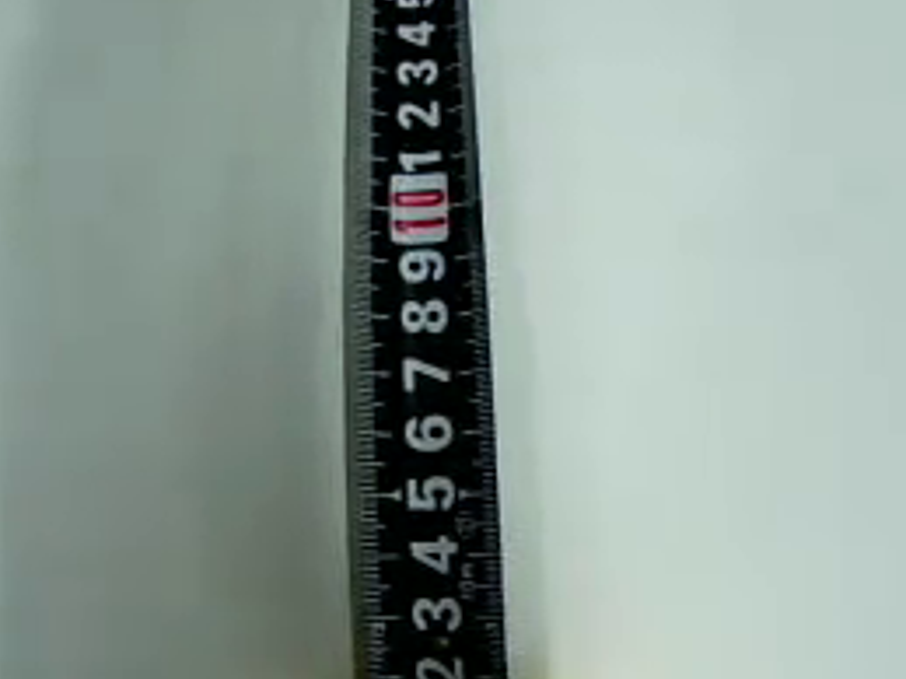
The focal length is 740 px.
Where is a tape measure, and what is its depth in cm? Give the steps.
Location: (421, 379)
Opposite edges: (348, 304), (488, 298)
Size in pixels = sqrt((488 - 348)**2 + (304 - 298)**2) = 140 px
Physical size ~ 2.3 cm
Depth = focal length * physical size / size in pixels = 740 * 2.3 / 140 = 12.2 cm
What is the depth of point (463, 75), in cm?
13.2
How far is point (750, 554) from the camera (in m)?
0.13
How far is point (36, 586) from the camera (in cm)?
13.0
